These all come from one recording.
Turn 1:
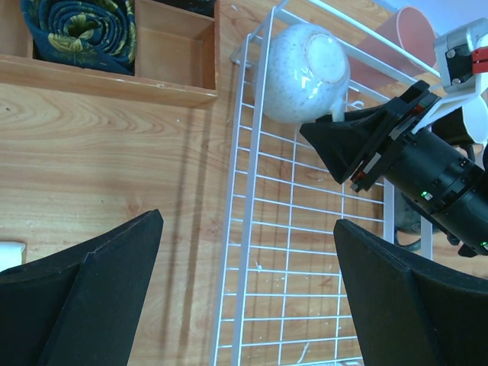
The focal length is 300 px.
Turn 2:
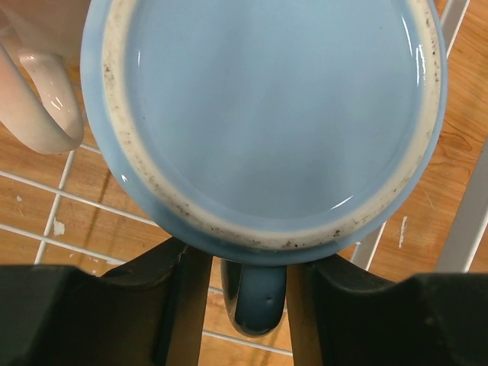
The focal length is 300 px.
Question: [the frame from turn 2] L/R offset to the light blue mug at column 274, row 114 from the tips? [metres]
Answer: 0.008 metres to the right.

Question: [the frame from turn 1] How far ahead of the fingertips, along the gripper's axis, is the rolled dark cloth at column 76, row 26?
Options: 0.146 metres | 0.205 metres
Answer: 0.205 metres

